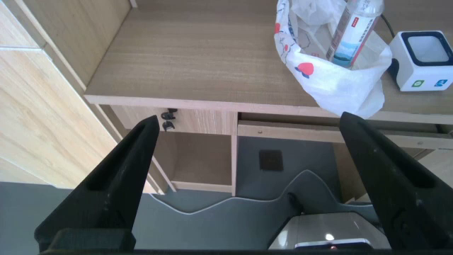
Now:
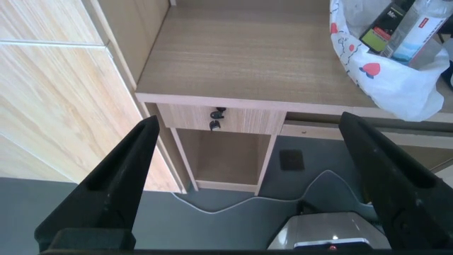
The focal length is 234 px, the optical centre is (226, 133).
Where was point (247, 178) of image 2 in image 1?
[221, 178]
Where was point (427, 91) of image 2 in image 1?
[364, 89]
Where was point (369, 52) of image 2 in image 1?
[301, 51]
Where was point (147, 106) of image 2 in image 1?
[102, 108]
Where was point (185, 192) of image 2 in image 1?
[162, 193]
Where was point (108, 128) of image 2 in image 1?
[68, 130]
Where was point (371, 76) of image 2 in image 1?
[307, 76]
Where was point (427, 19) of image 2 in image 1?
[357, 18]
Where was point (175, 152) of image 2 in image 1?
hidden
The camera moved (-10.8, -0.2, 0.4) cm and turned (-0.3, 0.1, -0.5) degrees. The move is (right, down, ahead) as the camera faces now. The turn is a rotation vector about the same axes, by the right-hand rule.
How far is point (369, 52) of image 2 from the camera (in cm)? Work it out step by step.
In image 1: (301, 51)
Lens distortion: small
With the camera's turn undone = (301, 51) rotated by (0.3, -0.1, 0.5) degrees = (301, 50)
Shift in x = 301 − 369 = -68 px
Pixels from centre = 301 − 226 = 75 px
Depth = (focal length × move right − pixels from centre × move ahead) ÷ shift = (234 × (-10.8) − 75 × 0.4) ÷ (-68) = (-2527.2 − 30) ÷ (-68) = -2557.2 ÷ (-68) = 37.6 cm
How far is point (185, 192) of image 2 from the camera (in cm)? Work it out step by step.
In image 1: (162, 193)
Lens distortion: small
With the camera's turn undone = (162, 193) rotated by (0.3, -0.1, 0.5) degrees = (161, 191)
Shift in x = 161 − 185 = -24 px
Pixels from centre = 161 − 226 = -65 px
Depth = (focal length × move right − pixels from centre × move ahead) ÷ shift = (234 × (-10.8) − (-65) × 0.4) ÷ (-24) = (-2527.2 − (-26)) ÷ (-24) = -2501.2 ÷ (-24) = 104.2 cm
